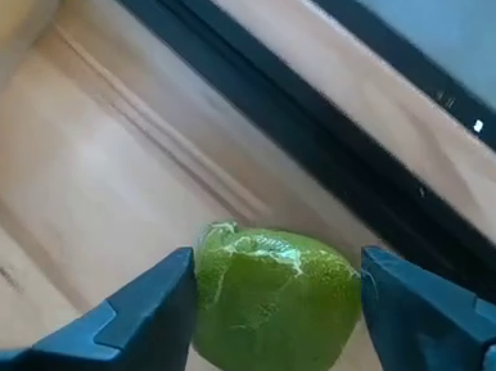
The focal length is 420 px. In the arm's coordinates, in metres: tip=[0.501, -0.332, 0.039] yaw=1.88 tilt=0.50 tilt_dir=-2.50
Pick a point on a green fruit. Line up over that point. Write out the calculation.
Green fruit: at (275, 302)
Where the gripper would land: (286, 263)
Offset right in the picture ≈ -0.001 m
Offset up in the picture ≈ -0.008 m
Picture right, in the arm's axes = (cos(yaw), sin(yaw)) = (cos(1.88), sin(1.88)) = (-0.304, 0.953)
Picture up, in the arm's axes = (-sin(yaw), cos(yaw)) = (-0.953, -0.304)
Move = offset right × picture right + offset up × picture up = -0.001 × (-0.304, 0.953) + (-0.008) × (-0.953, -0.304) = (0.008, 0.001) m
Target = tip + move = (0.501, -0.332) + (0.008, 0.001) = (0.509, -0.331) m
Distance to move = √(0.008² + 0.001²) = 0.008 m
Already lined up (within 0.02 m)? 0.008 < 0.02, so yes
